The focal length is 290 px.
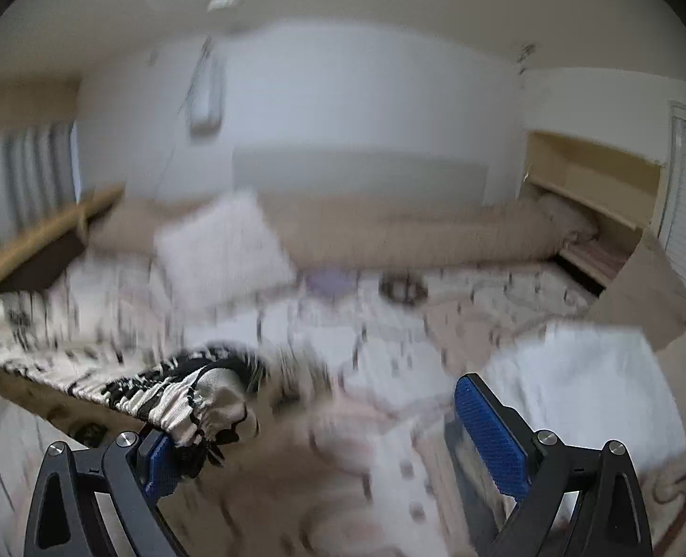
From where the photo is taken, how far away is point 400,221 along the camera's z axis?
1075mm

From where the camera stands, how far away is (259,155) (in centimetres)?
109.1

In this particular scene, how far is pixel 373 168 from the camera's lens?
1.179m

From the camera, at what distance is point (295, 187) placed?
1.176 metres

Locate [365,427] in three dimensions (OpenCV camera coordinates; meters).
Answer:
(0.043, 0.280, 0.496)

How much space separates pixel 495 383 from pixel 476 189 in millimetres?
1212

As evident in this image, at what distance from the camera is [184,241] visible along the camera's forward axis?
2.610ft

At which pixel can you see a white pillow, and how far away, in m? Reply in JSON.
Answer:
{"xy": [223, 252], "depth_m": 0.809}

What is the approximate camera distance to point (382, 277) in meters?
0.992

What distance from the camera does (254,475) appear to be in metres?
0.389

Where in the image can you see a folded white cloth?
[587, 385]

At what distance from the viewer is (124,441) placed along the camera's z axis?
0.189 ft

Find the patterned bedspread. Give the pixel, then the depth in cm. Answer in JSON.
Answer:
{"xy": [383, 338], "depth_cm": 72.7}

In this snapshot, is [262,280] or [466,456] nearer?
[466,456]

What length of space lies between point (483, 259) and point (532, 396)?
934 mm

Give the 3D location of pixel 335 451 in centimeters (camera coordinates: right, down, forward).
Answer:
(-1.2, 30.4, 44.8)

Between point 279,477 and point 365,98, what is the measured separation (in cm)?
126.4

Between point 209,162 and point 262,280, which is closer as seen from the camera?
point 262,280

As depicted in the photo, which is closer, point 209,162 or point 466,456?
point 466,456

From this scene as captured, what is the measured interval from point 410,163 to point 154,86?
3.895 ft
